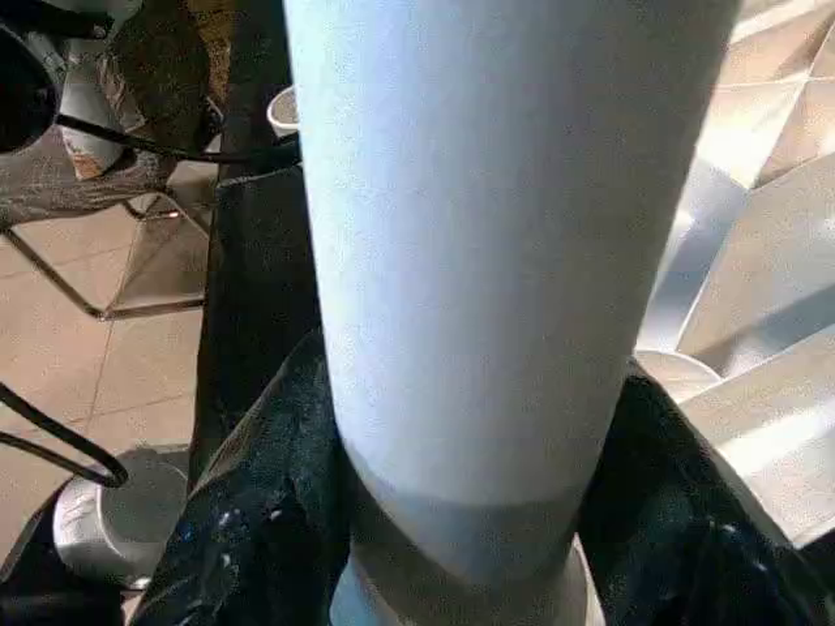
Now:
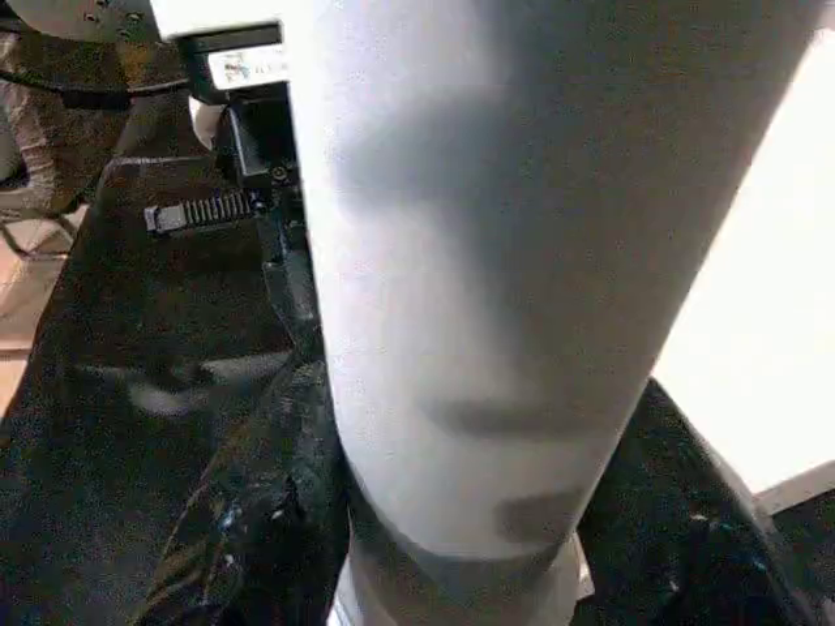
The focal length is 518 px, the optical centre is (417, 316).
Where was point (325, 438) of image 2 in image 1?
on the gripper
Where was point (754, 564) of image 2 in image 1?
on the gripper
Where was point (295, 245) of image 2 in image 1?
hidden
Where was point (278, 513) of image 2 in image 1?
on the gripper
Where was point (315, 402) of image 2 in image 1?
on the gripper
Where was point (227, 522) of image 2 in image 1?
on the gripper
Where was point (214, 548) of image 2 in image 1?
on the gripper
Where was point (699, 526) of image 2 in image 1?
on the gripper
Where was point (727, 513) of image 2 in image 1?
on the gripper
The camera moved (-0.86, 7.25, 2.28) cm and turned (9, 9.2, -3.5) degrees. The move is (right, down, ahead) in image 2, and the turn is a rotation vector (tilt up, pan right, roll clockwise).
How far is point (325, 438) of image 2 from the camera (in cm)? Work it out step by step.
In image 1: it moves with the camera, so can't triangulate
Estimated depth: about 6.8 cm
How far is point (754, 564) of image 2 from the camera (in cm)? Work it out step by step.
In image 1: it moves with the camera, so can't triangulate
Estimated depth: about 5.5 cm
